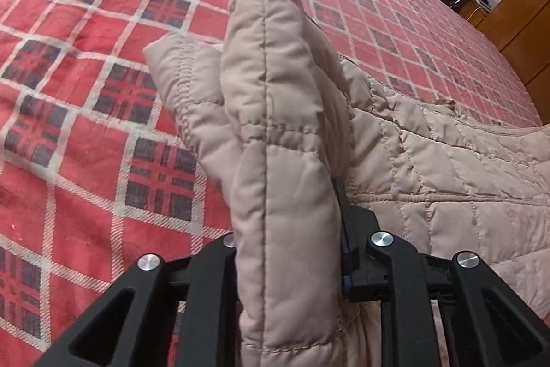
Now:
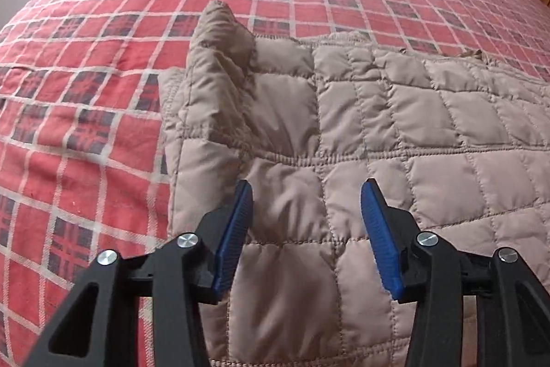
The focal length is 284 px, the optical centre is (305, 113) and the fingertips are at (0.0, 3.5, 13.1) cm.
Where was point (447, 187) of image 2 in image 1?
[457, 239]
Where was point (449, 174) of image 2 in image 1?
[459, 225]
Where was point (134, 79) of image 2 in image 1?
[94, 67]
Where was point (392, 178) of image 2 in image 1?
[420, 228]
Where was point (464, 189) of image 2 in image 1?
[468, 242]
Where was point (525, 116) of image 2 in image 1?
[503, 173]
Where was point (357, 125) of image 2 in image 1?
[387, 163]
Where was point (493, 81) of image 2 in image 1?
[475, 139]
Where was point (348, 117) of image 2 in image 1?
[378, 153]
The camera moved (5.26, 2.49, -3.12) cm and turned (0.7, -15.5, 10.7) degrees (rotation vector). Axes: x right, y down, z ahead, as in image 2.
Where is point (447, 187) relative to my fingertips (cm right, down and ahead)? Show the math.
Match in image 1: (457, 239)
Lens distortion: too large to triangulate
Estimated depth: about 15.6 cm
Right of the camera: about 8.8 cm
Down from the camera: about 4.6 cm
Offset = (right, down, depth) - fingertips = (8.8, 4.6, 15.6) - (0.0, 3.5, 13.1) = (8.8, 1.1, 2.5) cm
Between the fingers? no
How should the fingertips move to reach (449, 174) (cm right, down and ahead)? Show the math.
Match in image 1: (459, 225)
Lens distortion: too large to triangulate
Estimated depth: about 16.2 cm
Right of the camera: about 9.2 cm
Down from the camera: about 3.9 cm
Offset = (right, down, depth) - fingertips = (9.2, 3.9, 16.2) - (0.0, 3.5, 13.1) = (9.2, 0.4, 3.1) cm
Between the fingers? no
